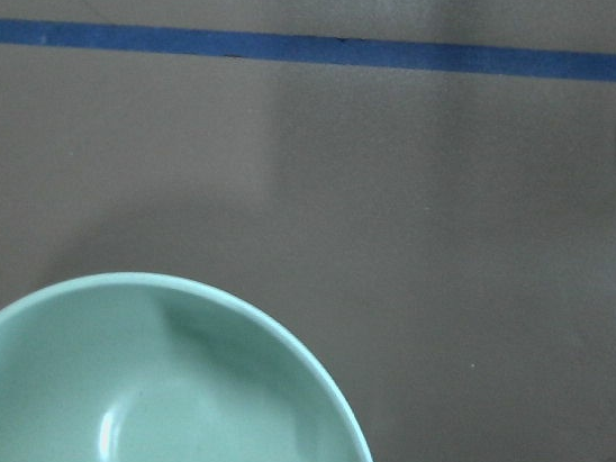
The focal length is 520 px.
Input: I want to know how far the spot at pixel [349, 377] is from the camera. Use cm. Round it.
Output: Around 19 cm.
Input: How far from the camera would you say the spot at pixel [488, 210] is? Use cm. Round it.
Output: Depth: 19 cm.
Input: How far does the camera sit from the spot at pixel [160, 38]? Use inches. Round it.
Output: That's 8 in.
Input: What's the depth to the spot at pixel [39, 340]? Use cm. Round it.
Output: Somewhere near 17 cm.
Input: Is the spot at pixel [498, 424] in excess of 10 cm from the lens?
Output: Yes.
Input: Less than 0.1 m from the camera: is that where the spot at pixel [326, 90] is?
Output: No.
